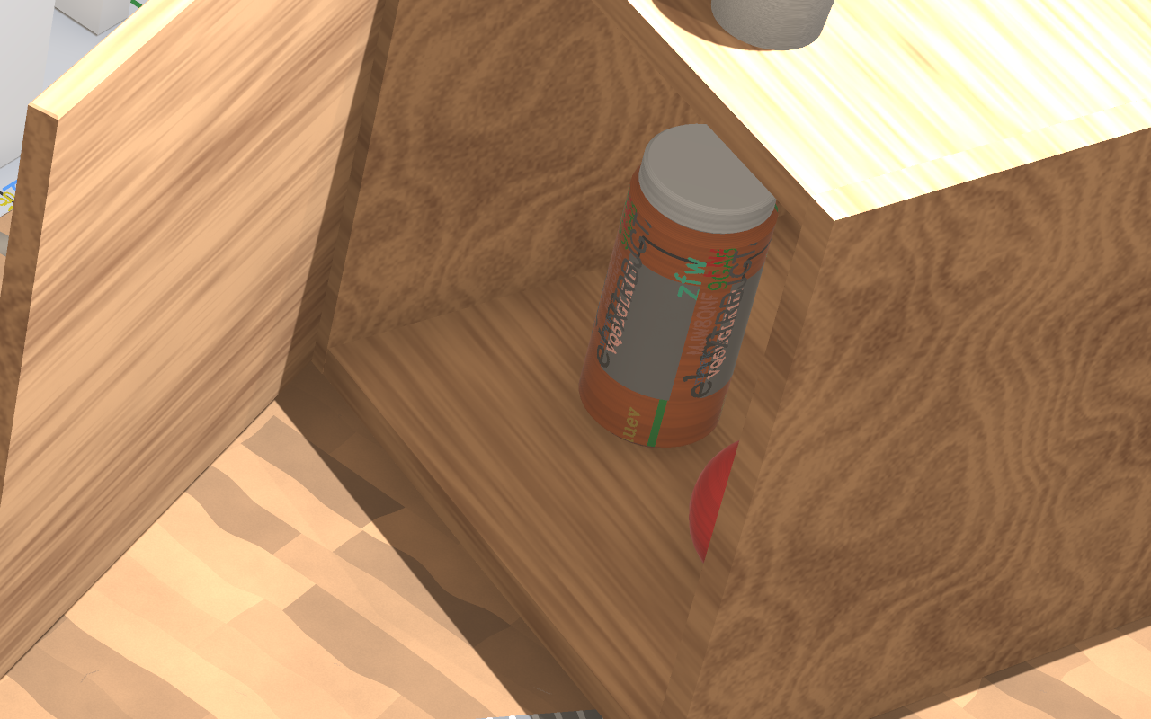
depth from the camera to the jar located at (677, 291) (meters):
2.12
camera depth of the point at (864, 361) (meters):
1.91
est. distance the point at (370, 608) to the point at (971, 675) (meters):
0.28
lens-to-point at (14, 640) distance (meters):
2.01
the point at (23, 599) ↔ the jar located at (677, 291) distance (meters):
0.34
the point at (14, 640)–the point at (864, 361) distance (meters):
0.40
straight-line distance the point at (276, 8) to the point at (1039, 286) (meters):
0.34
